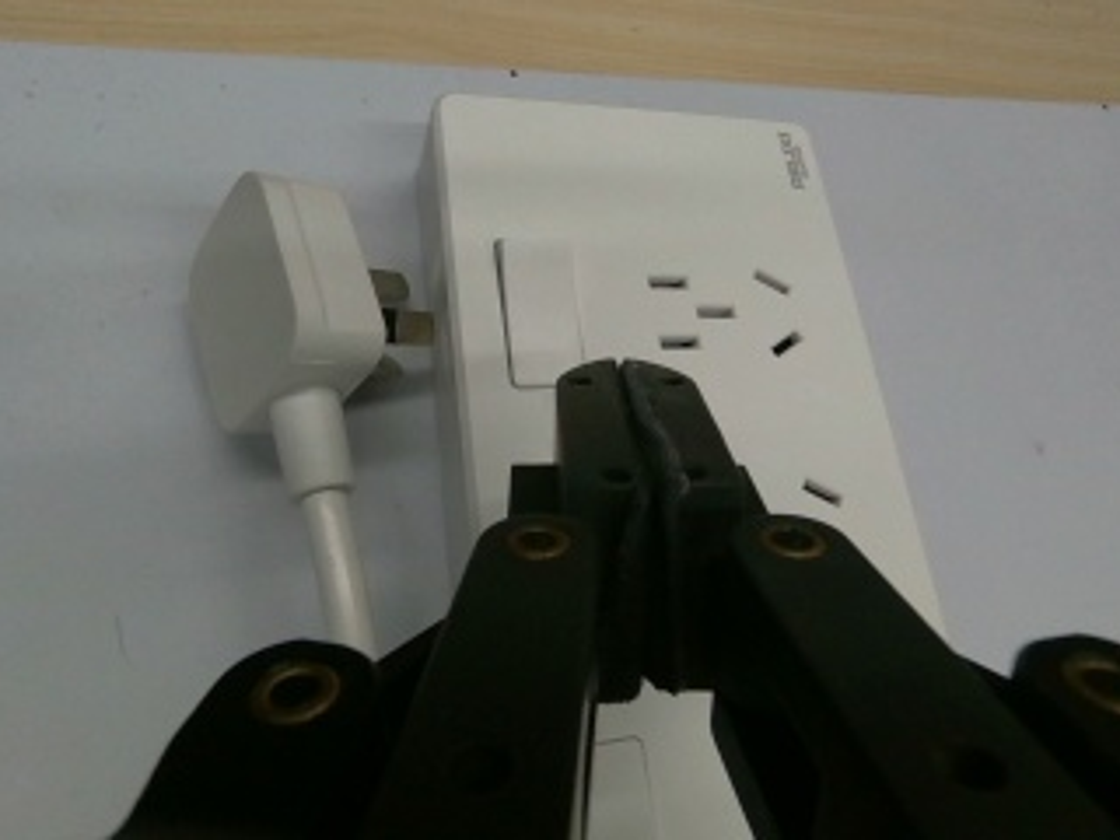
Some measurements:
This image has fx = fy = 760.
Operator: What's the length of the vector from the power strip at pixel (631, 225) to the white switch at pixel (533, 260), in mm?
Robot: About 23 millimetres, straight-line.
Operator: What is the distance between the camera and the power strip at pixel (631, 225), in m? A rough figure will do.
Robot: 0.15 metres, roughly.
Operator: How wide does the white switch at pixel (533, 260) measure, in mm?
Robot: Somewhere near 13 millimetres.
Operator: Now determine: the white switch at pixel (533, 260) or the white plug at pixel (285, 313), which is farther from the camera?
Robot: The white switch sits farther back.
